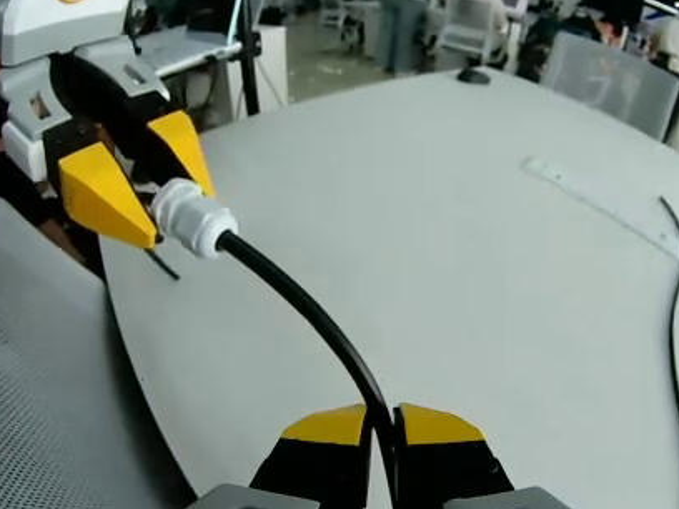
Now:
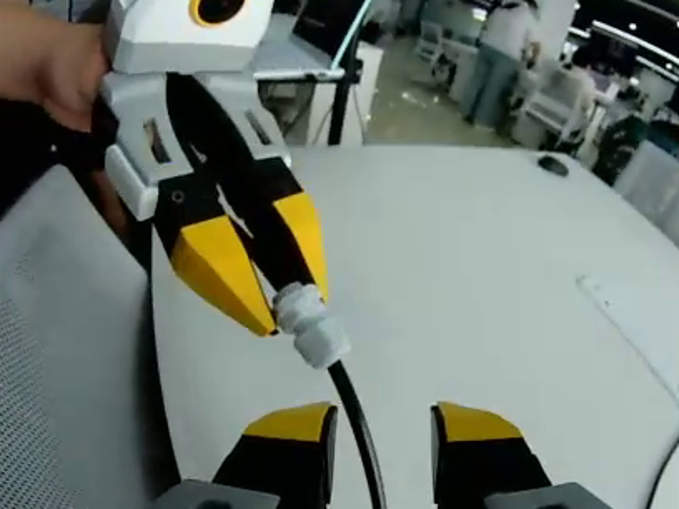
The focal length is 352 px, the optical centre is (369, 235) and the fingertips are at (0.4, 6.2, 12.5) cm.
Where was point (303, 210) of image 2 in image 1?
[178, 124]
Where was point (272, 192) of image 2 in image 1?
[147, 117]
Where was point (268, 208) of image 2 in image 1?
[145, 131]
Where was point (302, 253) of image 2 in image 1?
[178, 158]
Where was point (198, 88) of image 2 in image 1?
[78, 60]
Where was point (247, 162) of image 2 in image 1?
[124, 102]
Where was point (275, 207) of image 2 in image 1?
[150, 127]
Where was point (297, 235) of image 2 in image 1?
[171, 144]
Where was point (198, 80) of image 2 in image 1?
[77, 54]
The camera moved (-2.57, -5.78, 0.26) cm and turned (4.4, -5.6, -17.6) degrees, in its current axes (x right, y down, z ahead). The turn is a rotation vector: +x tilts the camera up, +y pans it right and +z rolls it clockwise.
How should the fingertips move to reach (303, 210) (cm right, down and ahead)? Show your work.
In image 1: (178, 124)
Lens distortion: too large to triangulate
Estimated depth: about 14.6 cm
Right of the camera = (x - centre x) * depth / focal length = (303 - 369) * 14.6 / 352 = -2.7 cm
Down from the camera = (y - centre y) * depth / focal length = (210 - 235) * 14.6 / 352 = -1.0 cm
Offset = (right, down, depth) - fingertips = (-2.7, -1.0, 14.6) - (0.4, 6.2, 12.5) = (-3.1, -7.2, 2.1) cm
Between the fingers? no
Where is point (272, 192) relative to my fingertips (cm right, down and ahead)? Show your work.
In image 1: (147, 117)
Lens distortion: too large to triangulate
Estimated depth: about 14.1 cm
Right of the camera = (x - centre x) * depth / focal length = (272 - 369) * 14.1 / 352 = -3.9 cm
Down from the camera = (y - centre y) * depth / focal length = (192 - 235) * 14.1 / 352 = -1.7 cm
Offset = (right, down, depth) - fingertips = (-3.9, -1.7, 14.1) - (0.4, 6.2, 12.5) = (-4.3, -7.9, 1.6) cm
Between the fingers? no
